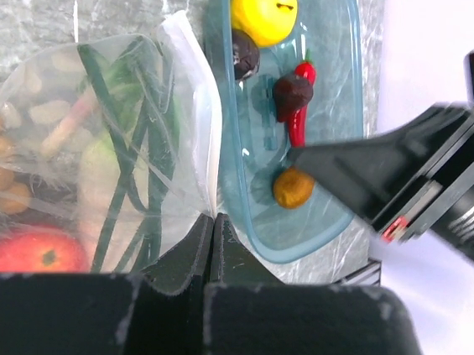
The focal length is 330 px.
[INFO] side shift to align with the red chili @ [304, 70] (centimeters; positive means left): -10.8
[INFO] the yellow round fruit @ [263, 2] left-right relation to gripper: right
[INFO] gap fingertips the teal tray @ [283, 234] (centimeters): 38.6
